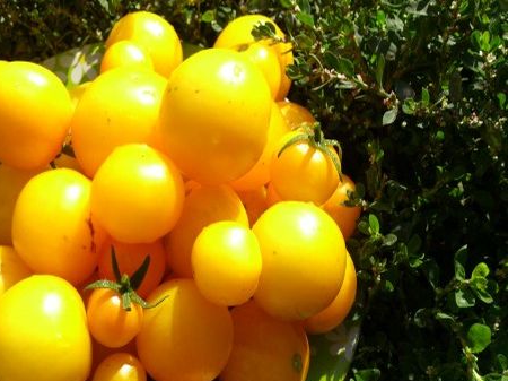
the round yellow tomato at (215, 115) range from camera (millimeters) = 520
shallower of point (207, 269) and point (502, 326) = point (207, 269)
lens-to-small yellow tomato at (38, 340) distance (millimeters) = 509
distance camera to point (418, 145) (millimeters) = 615
point (414, 195) depth (from camera) (millimeters) = 618
the round yellow tomato at (215, 115) / the small yellow tomato at (38, 340) distance (millimeters) = 128
